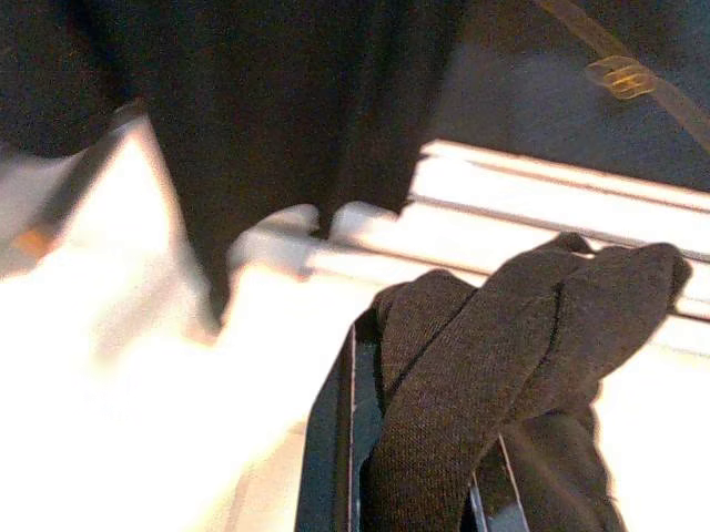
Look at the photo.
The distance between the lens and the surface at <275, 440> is 28.2 in.
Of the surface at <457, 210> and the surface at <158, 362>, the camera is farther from the surface at <457, 210>.
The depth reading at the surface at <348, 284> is 33.3 in.
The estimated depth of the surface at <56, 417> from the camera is 28.2 in.
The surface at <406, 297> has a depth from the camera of 3.5 in.
